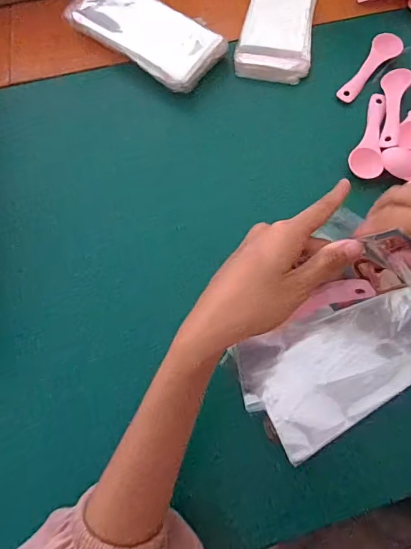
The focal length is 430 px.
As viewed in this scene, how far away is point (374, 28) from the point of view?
456 millimetres

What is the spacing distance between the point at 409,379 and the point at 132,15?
46.9 centimetres

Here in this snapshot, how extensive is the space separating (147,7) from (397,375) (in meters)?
0.463

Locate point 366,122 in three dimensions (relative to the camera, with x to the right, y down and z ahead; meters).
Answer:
(0.179, -0.167, 0.426)

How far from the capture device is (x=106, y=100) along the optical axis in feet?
1.601

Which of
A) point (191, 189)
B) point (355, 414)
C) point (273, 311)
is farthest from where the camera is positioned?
point (191, 189)

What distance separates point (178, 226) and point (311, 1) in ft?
1.076

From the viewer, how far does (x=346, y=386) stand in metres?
0.383

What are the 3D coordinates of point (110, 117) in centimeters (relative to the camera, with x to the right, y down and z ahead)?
(-11.1, -18.6, 48.8)

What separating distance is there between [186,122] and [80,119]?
0.123 metres

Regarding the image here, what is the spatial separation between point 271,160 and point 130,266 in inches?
7.45

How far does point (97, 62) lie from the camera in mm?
494

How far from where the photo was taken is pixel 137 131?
0.484 m

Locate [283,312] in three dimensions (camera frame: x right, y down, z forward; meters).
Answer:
(0.050, 0.019, 0.277)

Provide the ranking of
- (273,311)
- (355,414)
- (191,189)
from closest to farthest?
(273,311), (355,414), (191,189)

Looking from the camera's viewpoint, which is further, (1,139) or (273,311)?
(1,139)

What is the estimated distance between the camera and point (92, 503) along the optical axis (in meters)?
0.318

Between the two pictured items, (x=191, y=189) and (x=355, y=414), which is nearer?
(x=355, y=414)

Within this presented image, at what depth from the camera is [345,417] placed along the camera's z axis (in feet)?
1.230

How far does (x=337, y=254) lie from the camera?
276 millimetres

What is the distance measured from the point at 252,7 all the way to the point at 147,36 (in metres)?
0.141

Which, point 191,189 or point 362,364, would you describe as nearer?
point 362,364

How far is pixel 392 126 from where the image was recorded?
1.332ft
